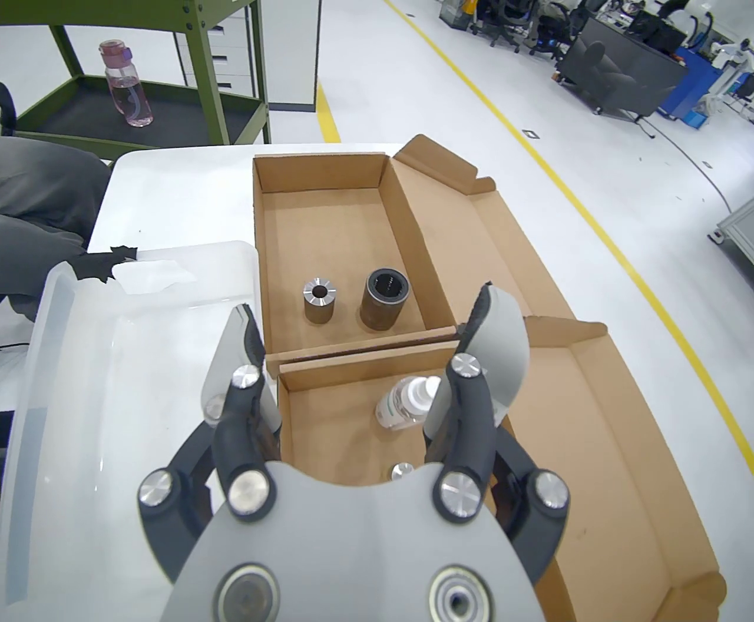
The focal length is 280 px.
the silver cylinder - width = 4 centimetres
direct distance the silver cylinder at [320, 300]–the small white bottle at [407, 399] = 16 centimetres
the green cart depth from viewpoint = 56 centimetres
proximity winner the small white bottle vs the silver cylinder = The small white bottle
true length of the silver cylinder = 6 centimetres
